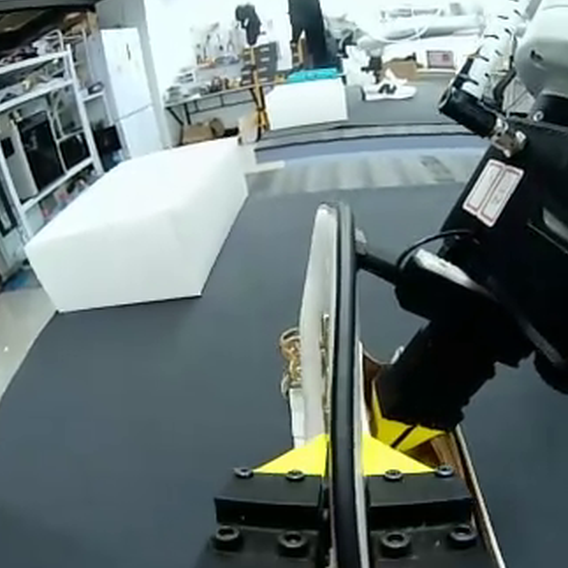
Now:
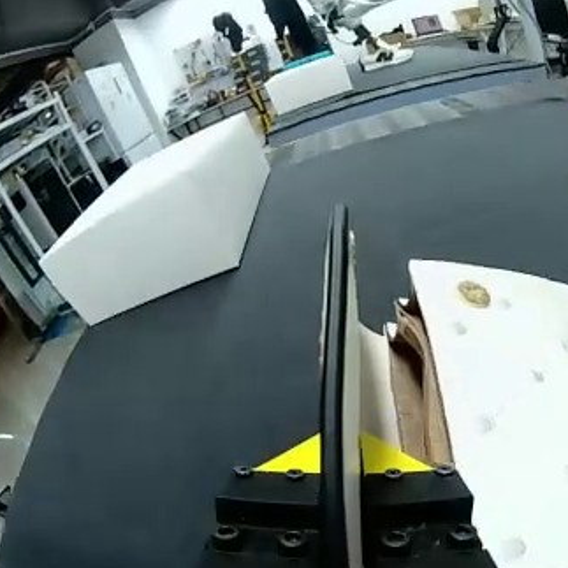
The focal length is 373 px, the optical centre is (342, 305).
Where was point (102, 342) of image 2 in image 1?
[70, 331]
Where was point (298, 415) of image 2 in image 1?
[225, 446]
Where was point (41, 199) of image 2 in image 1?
[29, 148]
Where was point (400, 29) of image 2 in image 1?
[412, 57]
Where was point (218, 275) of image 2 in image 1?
[182, 299]
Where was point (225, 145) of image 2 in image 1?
[210, 175]
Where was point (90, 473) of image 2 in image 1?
[49, 455]
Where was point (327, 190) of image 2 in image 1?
[292, 237]
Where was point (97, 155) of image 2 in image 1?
[92, 116]
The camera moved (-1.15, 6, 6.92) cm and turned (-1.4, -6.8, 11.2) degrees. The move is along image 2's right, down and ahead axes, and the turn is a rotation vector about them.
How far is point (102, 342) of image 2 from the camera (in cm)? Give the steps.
Match in image 1: (70, 331)
Lens distortion: too large to triangulate
Estimated depth ≈ 47.6 cm
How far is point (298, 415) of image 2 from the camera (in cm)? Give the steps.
Match in image 1: (225, 446)
Lens distortion: too large to triangulate
Estimated depth ≈ 27.7 cm
